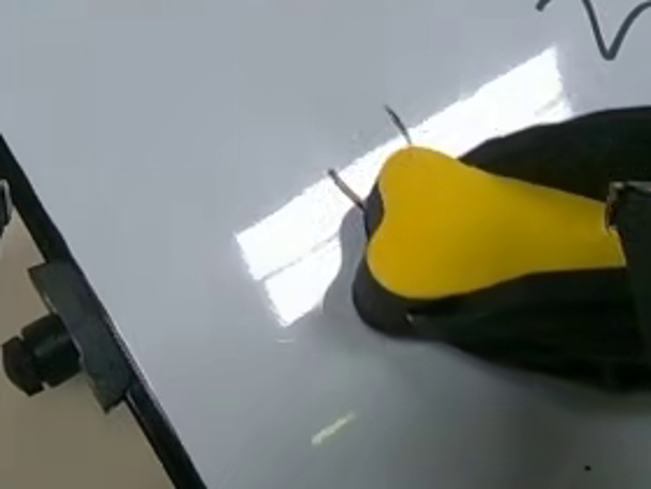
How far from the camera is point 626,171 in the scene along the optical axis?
0.190 metres

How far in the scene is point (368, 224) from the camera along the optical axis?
0.192 meters

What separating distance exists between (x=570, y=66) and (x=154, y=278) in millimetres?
114

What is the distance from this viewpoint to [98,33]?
20.3cm

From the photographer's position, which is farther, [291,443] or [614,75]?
[614,75]

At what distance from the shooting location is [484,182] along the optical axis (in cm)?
19.2

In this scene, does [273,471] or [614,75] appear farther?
[614,75]

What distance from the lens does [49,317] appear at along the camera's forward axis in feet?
0.596

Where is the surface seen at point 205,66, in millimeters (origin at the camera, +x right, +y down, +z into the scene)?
(-28, -41, 206)

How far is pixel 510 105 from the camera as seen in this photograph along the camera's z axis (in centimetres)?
22.0

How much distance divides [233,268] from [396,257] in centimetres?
3.6

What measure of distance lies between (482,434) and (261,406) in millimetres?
46

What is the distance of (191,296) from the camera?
191 mm

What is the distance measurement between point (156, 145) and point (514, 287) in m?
0.081

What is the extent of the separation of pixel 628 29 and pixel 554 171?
65 millimetres

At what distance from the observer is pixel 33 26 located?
200 mm

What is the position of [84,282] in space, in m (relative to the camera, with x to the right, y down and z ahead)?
(-0.050, 0.008, 0.185)

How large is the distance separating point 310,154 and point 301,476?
6.8 cm

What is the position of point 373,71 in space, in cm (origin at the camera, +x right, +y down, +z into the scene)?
(1.1, -4.1, 21.5)

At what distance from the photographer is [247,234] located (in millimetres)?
198
